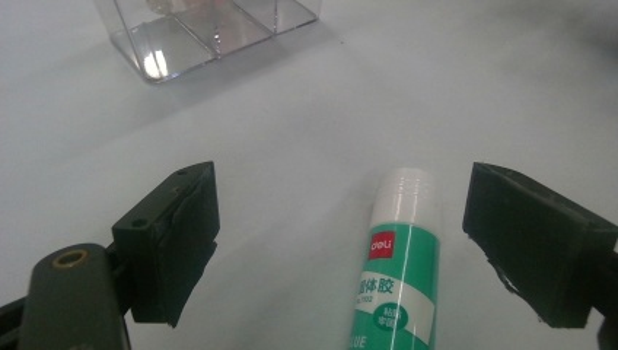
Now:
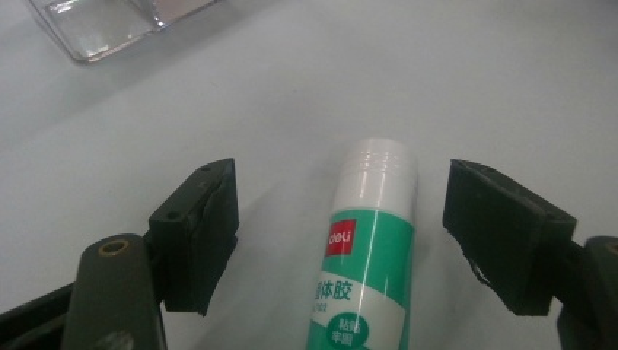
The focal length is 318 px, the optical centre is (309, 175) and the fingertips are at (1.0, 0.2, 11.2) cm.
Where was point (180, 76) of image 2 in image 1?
[235, 101]
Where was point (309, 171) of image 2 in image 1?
[347, 191]
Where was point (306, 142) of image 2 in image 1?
[344, 166]
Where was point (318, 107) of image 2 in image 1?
[353, 137]
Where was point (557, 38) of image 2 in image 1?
[559, 92]
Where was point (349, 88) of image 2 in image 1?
[379, 123]
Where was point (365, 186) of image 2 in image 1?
[400, 205]
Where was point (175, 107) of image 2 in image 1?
[231, 127]
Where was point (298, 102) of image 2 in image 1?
[336, 132]
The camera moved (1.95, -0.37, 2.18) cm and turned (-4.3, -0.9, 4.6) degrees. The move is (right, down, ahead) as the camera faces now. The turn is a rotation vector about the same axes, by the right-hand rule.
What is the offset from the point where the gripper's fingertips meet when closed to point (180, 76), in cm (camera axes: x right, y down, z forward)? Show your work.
Same point in image 1: (235, 101)
Lens distortion: small
With the camera's turn undone = (235, 101) rotated by (4.3, 0.9, -4.6) degrees = (232, 82)
Shift in x = 232 - 180 = 52 px
Pixels from centre = 232 - 309 = -77 px
Depth = (focal length × move right - pixels from centre × move ahead) / shift = (318 × 1.95 - (-77) × 2.18) / 52 = (620.1 - (-167.86)) / 52 = 787.96 / 52 = 15.2 cm
Right of the camera = (x - centre x) × depth / focal length = (180 - 309) × 15.2 / 318 = -6.2 cm
Down from the camera = (y - centre y) × depth / focal length = (76 - 175) × 15.2 / 318 = -4.7 cm
Offset = (right, down, depth) - fingertips = (-6.2, -4.7, 15.2) - (1.0, 0.2, 11.2) = (-7.2, -4.9, 4.0) cm
If I closed now, would that point be between the fingertips? no
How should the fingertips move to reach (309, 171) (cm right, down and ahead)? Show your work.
Same point in image 1: (347, 191)
Lens distortion: small
With the camera's turn undone = (347, 191) rotated by (4.3, 0.9, -4.6) degrees = (352, 164)
Shift in x = 352 - 309 = 43 px
Pixels from centre = 352 - 309 = 43 px
Depth = (focal length × move right - pixels from centre × move ahead) / shift = (318 × 1.95 - 43 × 2.18) / 43 = (620.1 - 93.74) / 43 = 526.36 / 43 = 12.2 cm
Right of the camera = (x - centre x) × depth / focal length = (309 - 309) × 12.2 / 318 = 0.0 cm
Down from the camera = (y - centre y) × depth / focal length = (171 - 175) × 12.2 / 318 = -0.2 cm
Offset = (right, down, depth) - fingertips = (0.0, -0.2, 12.2) - (1.0, 0.2, 11.2) = (-1.0, -0.4, 1.0) cm
If I closed now, would that point be between the fingertips? maybe
